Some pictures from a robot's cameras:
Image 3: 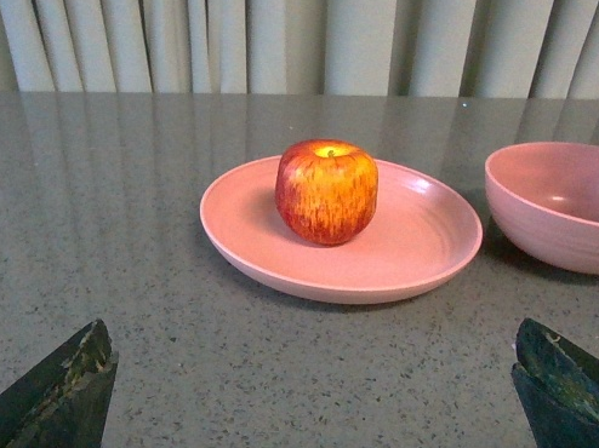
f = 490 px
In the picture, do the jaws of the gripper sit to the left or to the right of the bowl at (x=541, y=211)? left
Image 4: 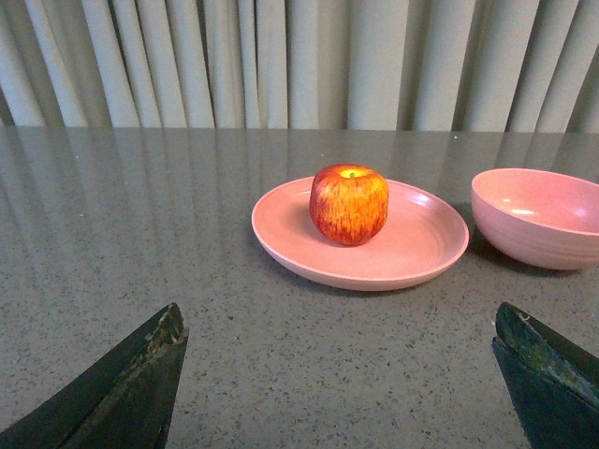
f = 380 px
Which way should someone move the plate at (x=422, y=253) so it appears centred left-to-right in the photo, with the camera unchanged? left
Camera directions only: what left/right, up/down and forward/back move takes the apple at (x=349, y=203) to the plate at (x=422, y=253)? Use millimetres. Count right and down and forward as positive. (68, 42, 23)
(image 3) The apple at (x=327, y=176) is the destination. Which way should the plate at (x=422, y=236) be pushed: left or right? left
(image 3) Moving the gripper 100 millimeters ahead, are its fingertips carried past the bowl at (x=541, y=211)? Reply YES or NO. NO
